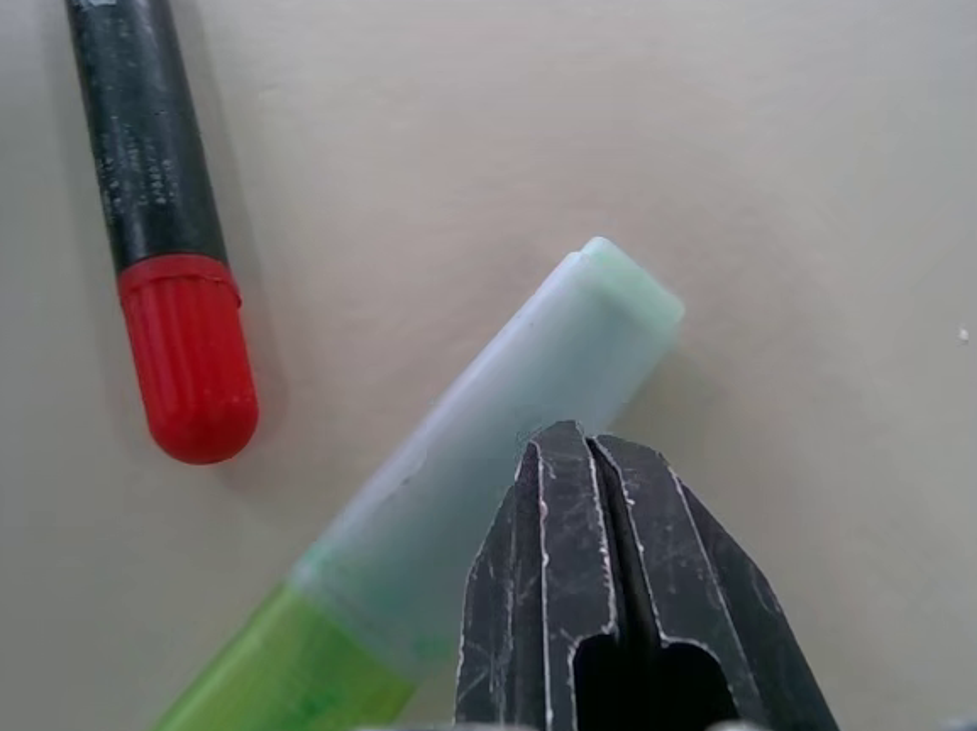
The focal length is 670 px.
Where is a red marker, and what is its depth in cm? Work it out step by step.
Pixel: (178, 291)
Opposite edges: (107, 223), (213, 200)
Size in pixels = sqrt((213 - 107)^2 + (223 - 200)^2) = 108 px
Actual size ≈ 1.8 cm
Distance = focal length * actual size / size in pixels = 670 * 1.8 / 108 = 11.2 cm
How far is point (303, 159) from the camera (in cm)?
13.7
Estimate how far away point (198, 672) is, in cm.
11.0
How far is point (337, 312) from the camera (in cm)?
12.9
